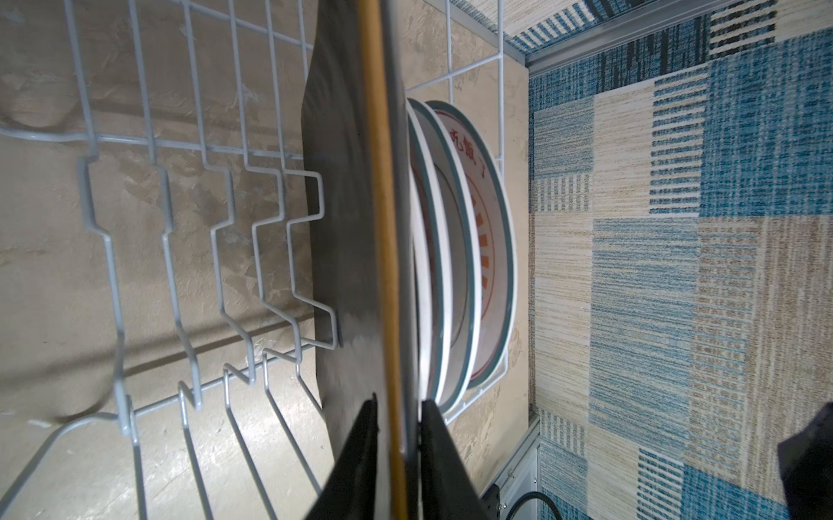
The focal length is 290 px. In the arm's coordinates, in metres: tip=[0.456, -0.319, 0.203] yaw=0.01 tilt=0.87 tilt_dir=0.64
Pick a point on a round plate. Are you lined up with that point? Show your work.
Round plate: at (496, 235)
Where the gripper would land if lowered straight down: (232, 323)
Error right in the picture: about 0.073 m
Error up in the picture: about 0.058 m
Picture right, in the arm's axes = (cos(yaw), sin(yaw)) = (cos(0.01), sin(0.01)) = (1.000, 0.010)
Picture up, in the arm's axes = (-sin(yaw), cos(yaw)) = (-0.010, 1.000)
Move = error right * picture right + error up * picture up = 0.073 * (1.000, 0.010) + 0.058 * (-0.010, 1.000) = (0.072, 0.059) m
New position = tip + move = (0.456, -0.319) + (0.072, 0.059) = (0.528, -0.260) m
Distance to move = sqrt(0.072^2 + 0.059^2) = 0.093 m
Lined up (within 0.02 m)? 0.093 >= 0.02, so no
